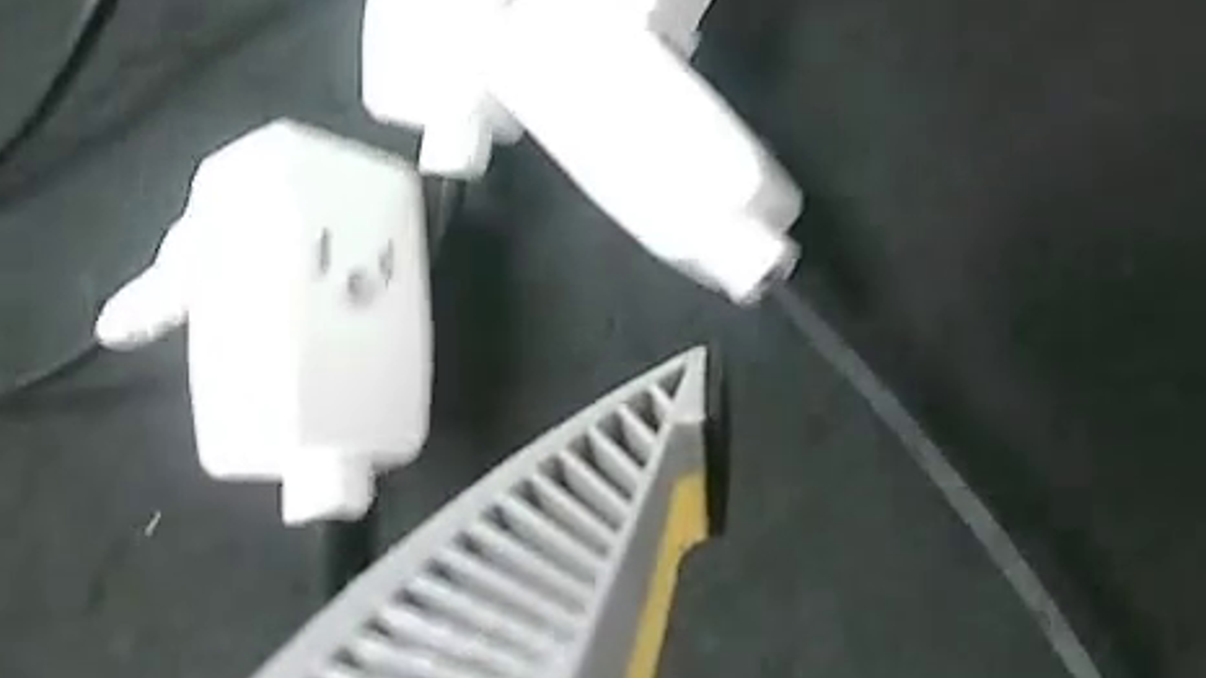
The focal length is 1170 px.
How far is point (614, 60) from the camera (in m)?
0.173
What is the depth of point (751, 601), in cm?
17.5
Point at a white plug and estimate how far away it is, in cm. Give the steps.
Pixel: (293, 262)
Opposite edges: (204, 464), (405, 165)
Size in pixels = √((405 − 204)² + (464 − 165)²) = 360 px
Real size ≈ 5.3 cm
Depth = focal length × real size ÷ size in pixels = 1170 × 5.3 ÷ 360 = 17.2 cm
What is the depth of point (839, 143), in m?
0.187
